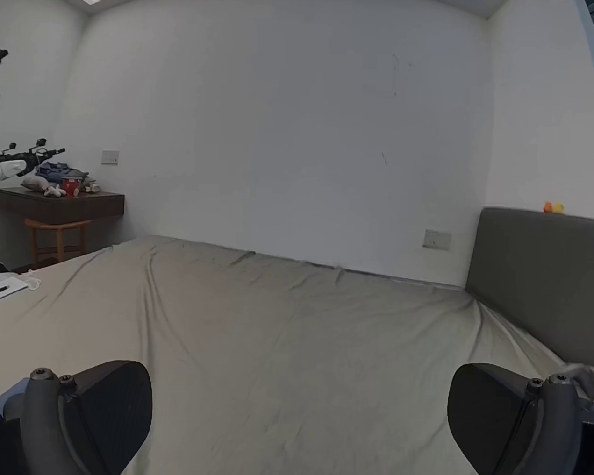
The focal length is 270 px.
Q: Is the separation between pixel (489, 146) and the camera under 7ft? Yes or no?
A: Yes
Q: How far does the camera sit from pixel (313, 100)? Measure in feet. Just the number.
A: 4.4
Q: From the camera's point of view, is pixel (184, 228) or pixel (236, 390) farther away?
A: pixel (184, 228)
Q: Now find how far pixel (236, 390) is from pixel (282, 383). Measure in feet. Just the number.
A: 0.3
Q: What's the depth of pixel (486, 185) in this frame? Measure in feet. Just the number.
A: 4.3
Q: How far is pixel (184, 228) away from pixel (489, 146)? Measure in feet. Just the number.
A: 6.4
Q: Please tell me the depth of pixel (200, 341) as seen from the camera. Measure in feet. Just the number.
A: 2.0
